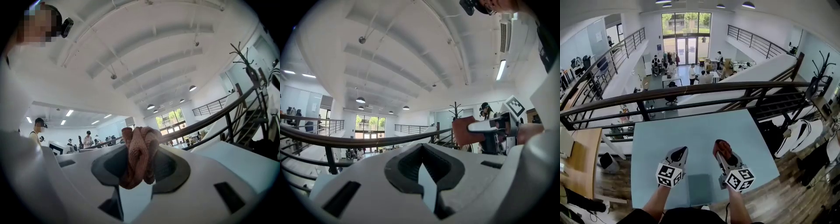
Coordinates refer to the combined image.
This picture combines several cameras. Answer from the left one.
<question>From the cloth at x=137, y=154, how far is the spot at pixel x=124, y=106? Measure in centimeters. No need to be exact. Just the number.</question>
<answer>421</answer>
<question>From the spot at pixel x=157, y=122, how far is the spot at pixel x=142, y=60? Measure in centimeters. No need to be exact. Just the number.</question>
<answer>589</answer>
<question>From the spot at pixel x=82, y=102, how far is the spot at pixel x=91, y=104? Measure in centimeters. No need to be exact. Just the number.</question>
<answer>35</answer>
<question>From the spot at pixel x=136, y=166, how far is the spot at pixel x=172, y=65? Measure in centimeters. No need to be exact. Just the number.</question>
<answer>443</answer>
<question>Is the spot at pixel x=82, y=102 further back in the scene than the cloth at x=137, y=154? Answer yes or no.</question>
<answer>Yes.</answer>
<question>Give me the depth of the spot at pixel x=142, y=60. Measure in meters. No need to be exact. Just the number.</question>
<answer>2.54</answer>
